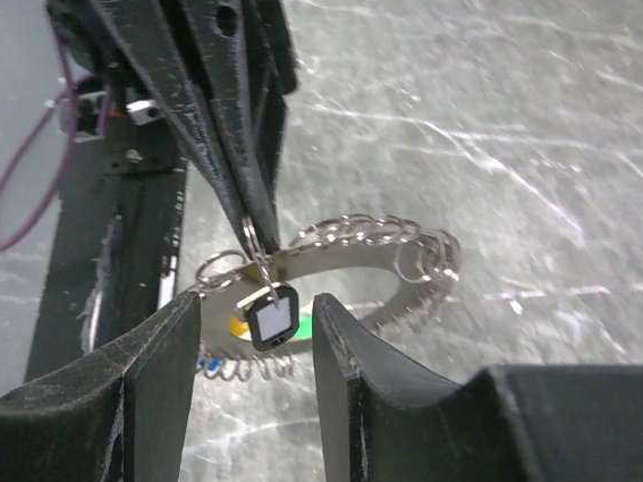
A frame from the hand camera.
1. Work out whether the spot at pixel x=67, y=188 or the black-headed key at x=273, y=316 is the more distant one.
spot at pixel x=67, y=188
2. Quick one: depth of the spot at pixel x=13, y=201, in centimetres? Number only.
44.7
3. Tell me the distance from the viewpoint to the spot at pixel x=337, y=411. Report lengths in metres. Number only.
0.095
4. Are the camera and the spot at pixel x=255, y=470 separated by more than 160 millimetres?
Yes
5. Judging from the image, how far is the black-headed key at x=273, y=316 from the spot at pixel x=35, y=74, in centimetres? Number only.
50.4
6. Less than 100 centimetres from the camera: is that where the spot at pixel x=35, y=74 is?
Yes
